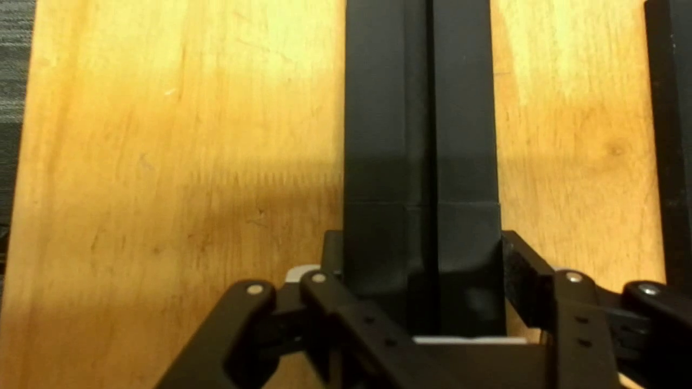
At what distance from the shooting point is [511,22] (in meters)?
0.189

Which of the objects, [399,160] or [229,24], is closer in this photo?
[399,160]

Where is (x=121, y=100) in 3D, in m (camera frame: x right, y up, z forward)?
(-0.100, 0.042, 0.174)

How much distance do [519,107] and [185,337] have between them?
0.178m

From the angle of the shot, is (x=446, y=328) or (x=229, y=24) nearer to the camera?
(x=446, y=328)

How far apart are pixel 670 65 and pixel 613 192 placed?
0.204ft

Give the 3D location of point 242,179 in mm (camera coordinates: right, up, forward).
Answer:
(-46, 7, 172)

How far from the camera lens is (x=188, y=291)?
165mm

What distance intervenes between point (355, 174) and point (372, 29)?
63mm

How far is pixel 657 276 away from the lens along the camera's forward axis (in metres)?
0.176

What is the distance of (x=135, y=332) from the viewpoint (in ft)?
0.530

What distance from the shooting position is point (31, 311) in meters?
0.161

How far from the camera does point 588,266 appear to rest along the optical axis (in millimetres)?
175

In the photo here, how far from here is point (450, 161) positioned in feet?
0.524

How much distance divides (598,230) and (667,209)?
0.032 meters

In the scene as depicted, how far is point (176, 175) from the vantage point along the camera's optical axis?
17.1cm

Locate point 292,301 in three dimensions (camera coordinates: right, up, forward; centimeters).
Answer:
(-1.6, -3.1, 11.7)

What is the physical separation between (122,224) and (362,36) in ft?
0.423

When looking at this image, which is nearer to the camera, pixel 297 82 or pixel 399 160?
pixel 399 160

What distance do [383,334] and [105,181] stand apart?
0.469ft

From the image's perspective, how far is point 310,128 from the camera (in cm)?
17.7
